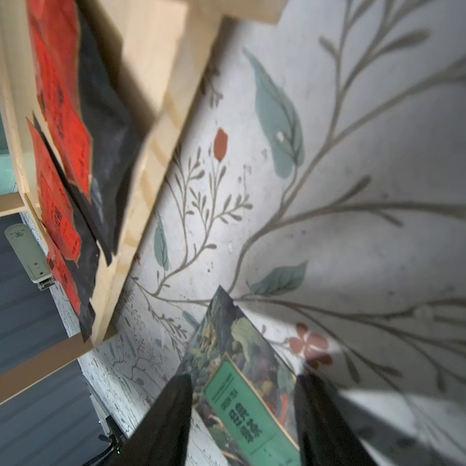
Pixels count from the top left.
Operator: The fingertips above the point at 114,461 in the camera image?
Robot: yes
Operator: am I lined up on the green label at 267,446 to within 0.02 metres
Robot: no
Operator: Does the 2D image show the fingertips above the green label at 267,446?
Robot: yes
